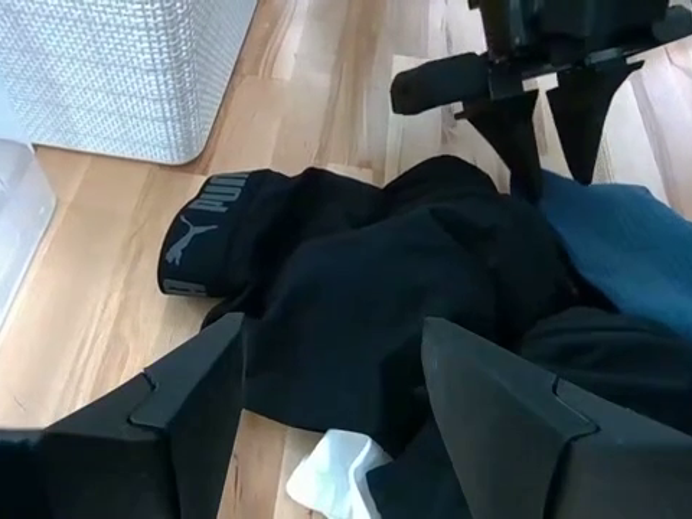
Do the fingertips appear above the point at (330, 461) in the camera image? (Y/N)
Y
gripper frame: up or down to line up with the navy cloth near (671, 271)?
down
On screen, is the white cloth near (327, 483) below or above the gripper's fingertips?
below
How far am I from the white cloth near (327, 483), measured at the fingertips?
0.155 m
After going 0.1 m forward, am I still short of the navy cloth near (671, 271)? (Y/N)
Y
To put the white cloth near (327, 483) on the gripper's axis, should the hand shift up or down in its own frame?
down
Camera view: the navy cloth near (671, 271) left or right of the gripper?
right
